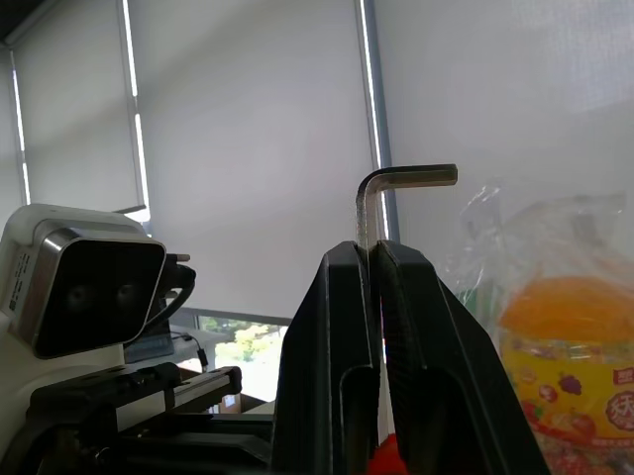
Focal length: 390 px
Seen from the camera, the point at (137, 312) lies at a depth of 14.3 cm.
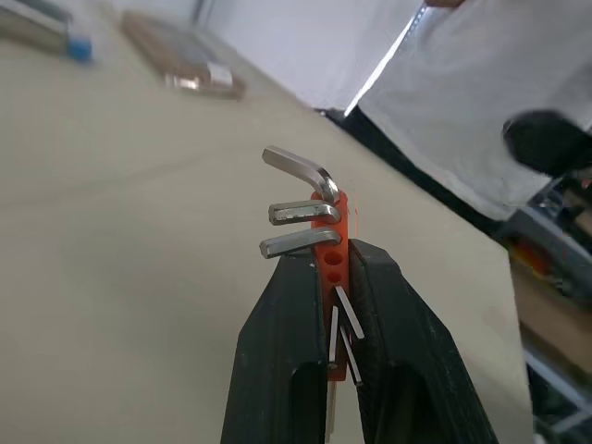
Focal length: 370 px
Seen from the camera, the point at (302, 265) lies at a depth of 7.8 cm.
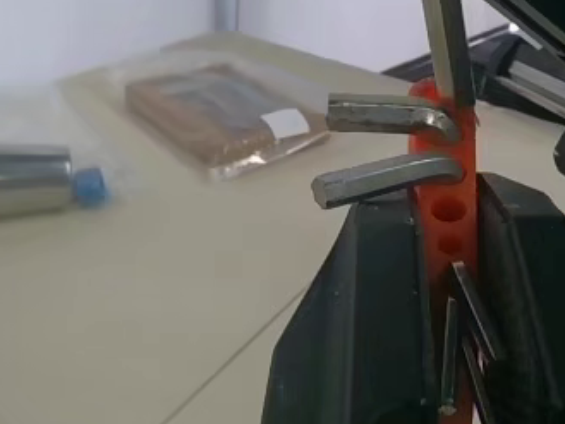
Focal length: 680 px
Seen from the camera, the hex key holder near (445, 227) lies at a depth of 8.3 cm.
